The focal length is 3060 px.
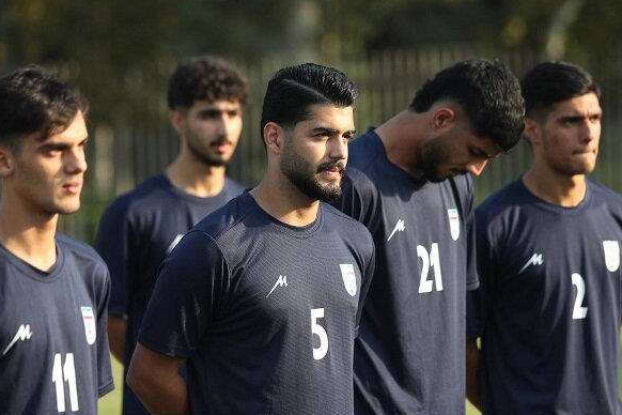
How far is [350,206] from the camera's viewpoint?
13156 millimetres

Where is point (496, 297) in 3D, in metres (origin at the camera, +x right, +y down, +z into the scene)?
(0.90, 0.44, 14.82)

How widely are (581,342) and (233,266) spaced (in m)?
3.94

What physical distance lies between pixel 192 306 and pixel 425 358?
264 cm

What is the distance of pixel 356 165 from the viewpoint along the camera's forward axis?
1334 centimetres

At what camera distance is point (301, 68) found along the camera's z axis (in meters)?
11.6

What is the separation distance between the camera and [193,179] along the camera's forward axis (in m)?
17.6

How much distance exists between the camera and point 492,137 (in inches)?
516

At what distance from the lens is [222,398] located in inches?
427

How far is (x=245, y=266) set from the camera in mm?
10906

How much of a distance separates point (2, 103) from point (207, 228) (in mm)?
1342

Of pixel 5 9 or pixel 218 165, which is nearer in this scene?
pixel 218 165

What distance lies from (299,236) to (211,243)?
50 cm

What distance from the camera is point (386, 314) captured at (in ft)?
43.2

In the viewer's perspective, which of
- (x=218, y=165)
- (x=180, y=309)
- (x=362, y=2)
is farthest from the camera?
(x=362, y=2)

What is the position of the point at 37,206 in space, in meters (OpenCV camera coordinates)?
(-1.05, 0.00, 11.74)

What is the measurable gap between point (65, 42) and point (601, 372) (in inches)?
1715

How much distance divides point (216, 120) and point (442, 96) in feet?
16.0

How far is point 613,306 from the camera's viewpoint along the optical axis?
14.8 metres

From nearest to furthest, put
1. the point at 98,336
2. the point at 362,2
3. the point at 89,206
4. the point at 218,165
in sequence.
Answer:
the point at 98,336
the point at 218,165
the point at 89,206
the point at 362,2

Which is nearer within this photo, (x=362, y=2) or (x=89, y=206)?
(x=89, y=206)

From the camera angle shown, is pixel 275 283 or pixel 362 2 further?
pixel 362 2

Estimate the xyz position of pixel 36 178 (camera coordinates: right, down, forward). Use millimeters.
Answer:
(-1049, -112, 11710)
